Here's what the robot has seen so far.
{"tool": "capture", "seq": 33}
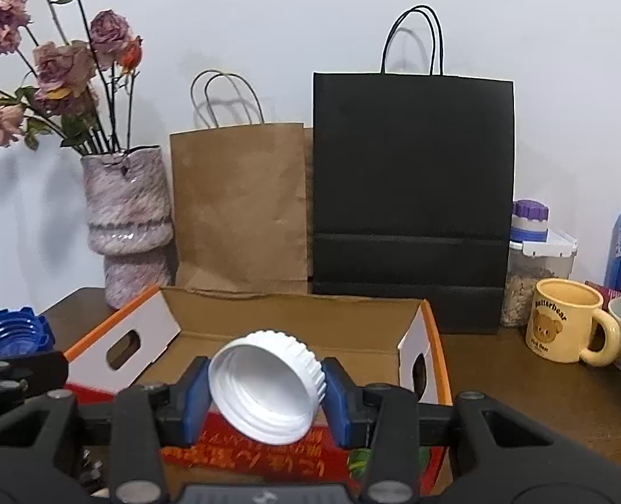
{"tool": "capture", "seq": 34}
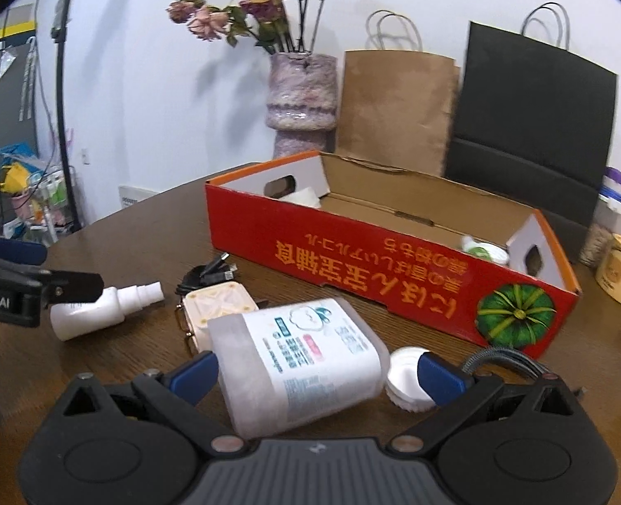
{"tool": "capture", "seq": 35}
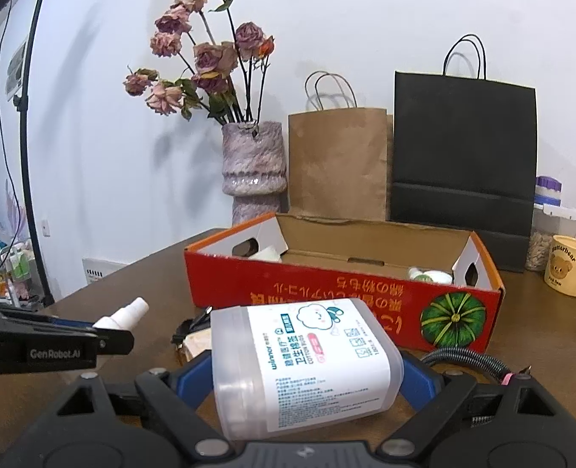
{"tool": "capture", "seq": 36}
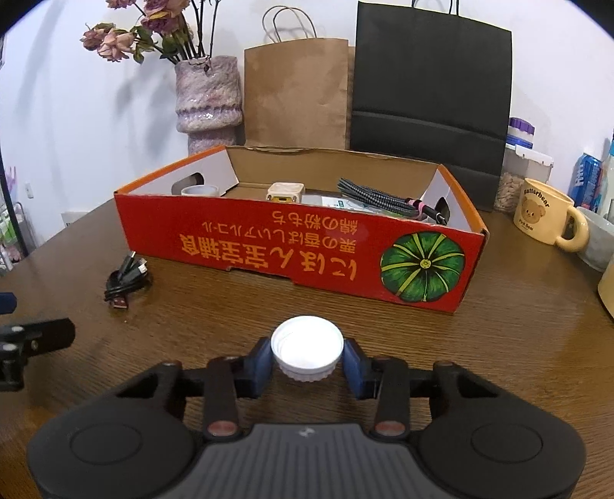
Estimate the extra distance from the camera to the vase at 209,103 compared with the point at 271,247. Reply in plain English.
Just about 21.0 cm.

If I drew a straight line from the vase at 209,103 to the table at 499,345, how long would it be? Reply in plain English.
54.7 cm or so.

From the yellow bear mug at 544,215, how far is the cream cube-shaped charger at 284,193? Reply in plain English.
My estimate is 37.7 cm.

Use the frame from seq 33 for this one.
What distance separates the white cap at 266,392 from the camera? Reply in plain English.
13.4 cm.

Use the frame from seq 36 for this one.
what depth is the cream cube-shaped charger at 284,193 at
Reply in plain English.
The camera is 31.9 cm from the cream cube-shaped charger at 284,193.

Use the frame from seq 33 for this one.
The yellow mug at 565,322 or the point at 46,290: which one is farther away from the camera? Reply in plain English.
Probably the point at 46,290.

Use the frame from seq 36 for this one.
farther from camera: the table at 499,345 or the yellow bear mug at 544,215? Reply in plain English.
The yellow bear mug is more distant.

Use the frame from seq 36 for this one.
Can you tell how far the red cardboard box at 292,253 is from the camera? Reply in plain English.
I'd say 21.1 cm.

